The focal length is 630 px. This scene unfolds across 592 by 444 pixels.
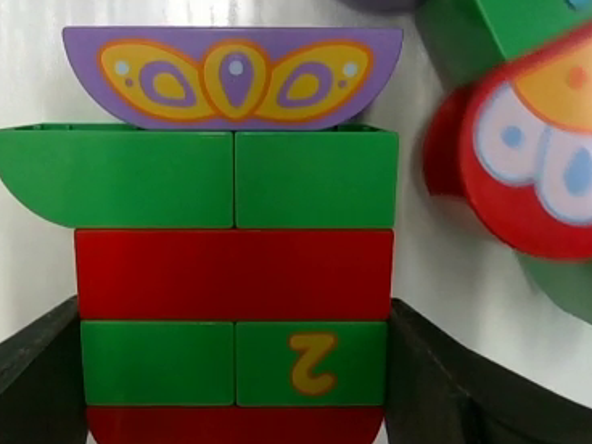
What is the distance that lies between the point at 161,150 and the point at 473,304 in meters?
0.09

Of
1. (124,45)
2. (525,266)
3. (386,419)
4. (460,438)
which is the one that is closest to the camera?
(460,438)

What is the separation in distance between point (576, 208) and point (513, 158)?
1.4 centimetres

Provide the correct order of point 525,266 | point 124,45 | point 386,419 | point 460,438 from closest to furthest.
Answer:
point 460,438 < point 124,45 < point 386,419 < point 525,266

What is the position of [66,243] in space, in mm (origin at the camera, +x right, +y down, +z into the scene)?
(-57, 5, 153)

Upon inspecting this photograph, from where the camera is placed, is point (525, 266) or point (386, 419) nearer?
point (386, 419)

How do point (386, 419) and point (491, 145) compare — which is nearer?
point (491, 145)

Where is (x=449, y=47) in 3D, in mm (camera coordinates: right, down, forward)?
(32, -37, 135)

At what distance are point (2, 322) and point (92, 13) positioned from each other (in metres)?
0.08

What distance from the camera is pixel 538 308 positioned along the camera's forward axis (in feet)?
0.54

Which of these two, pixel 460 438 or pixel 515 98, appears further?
pixel 515 98

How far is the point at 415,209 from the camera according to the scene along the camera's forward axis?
0.16m

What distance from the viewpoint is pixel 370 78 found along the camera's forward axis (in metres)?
0.12

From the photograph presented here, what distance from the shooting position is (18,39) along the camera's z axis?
0.14 m

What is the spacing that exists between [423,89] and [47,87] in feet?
0.29

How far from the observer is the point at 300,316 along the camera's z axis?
0.410 ft

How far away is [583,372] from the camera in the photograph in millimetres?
169

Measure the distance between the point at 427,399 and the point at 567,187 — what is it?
0.148ft

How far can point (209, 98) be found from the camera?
0.377 ft

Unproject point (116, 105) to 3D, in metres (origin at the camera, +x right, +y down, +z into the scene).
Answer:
(-0.033, -0.021, 0.114)

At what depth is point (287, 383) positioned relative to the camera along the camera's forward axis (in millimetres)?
128

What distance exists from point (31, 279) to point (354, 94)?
0.09 metres

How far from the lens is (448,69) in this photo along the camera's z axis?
14.5 cm
